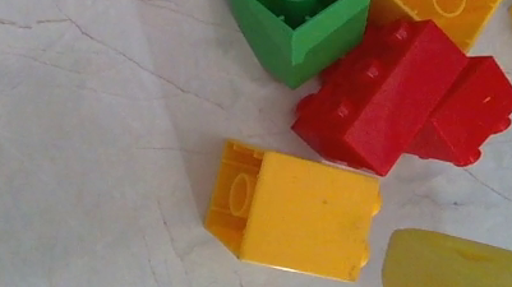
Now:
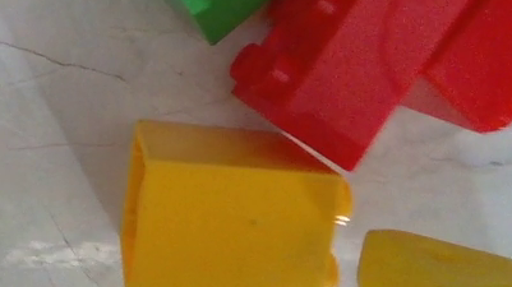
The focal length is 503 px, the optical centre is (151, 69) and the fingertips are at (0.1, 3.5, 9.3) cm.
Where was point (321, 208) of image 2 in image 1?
[365, 200]
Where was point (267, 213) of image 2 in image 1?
[334, 197]
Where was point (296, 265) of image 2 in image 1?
[349, 237]
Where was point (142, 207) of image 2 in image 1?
[259, 181]
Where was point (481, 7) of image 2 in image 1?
[463, 84]
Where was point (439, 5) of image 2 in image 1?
[440, 79]
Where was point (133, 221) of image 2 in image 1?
[222, 206]
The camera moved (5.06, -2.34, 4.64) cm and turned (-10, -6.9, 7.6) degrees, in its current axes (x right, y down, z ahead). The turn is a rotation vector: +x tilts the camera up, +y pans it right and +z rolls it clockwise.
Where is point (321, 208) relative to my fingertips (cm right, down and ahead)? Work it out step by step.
In image 1: (365, 200)
Lens distortion: small
With the camera's turn undone = (365, 200) rotated by (10, 6.9, -7.6) degrees = (445, 81)
Disparity in y = 81 - 208 = -127 px
Pixels from centre = 81 - 69 = 12 px
Depth = (focal length × move down - pixels from centre × move ahead) / disparity = (503 × (-2.34) - 12 × 4.64) / (-127) = (-1177.02 - 55.68) / (-127) = -1232.7 / (-127) = 9.7 cm
Right of the camera = (x - centre x) × depth / focal length = (321 - 151) × 9.7 / 503 = 3.3 cm
Down from the camera = (y - centre y) × depth / focal length = (208 - 69) × 9.7 / 503 = 2.7 cm
Offset = (right, down, depth) - fingertips = (3.3, 2.7, 9.7) - (0.1, 3.5, 9.3) = (3.2, -0.8, 0.4) cm
If I closed now, would that point be between the fingertips? maybe
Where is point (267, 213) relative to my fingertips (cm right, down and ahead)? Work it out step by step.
In image 1: (334, 197)
Lens distortion: small
With the camera's turn undone = (334, 197) rotated by (10, 6.9, -7.6) degrees = (411, 81)
Disparity in x = 411 - 267 = 144 px
Pixels from centre = 411 - 151 = 260 px
Depth = (focal length × move right - pixels from centre × move ahead) / disparity = (503 × 5.06 - 260 × 4.64) / 144 = (2545.18 - 1206.4) / 144 = 1338.78 / 144 = 9.3 cm
Right of the camera = (x - centre x) × depth / focal length = (267 - 151) × 9.3 / 503 = 2.1 cm
Down from the camera = (y - centre y) × depth / focal length = (213 - 69) × 9.3 / 503 = 2.7 cm
Offset = (right, down, depth) - fingertips = (2.1, 2.7, 9.3) - (0.1, 3.5, 9.3) = (2.0, -0.8, 0.0) cm
If I closed now, would that point be between the fingertips? maybe
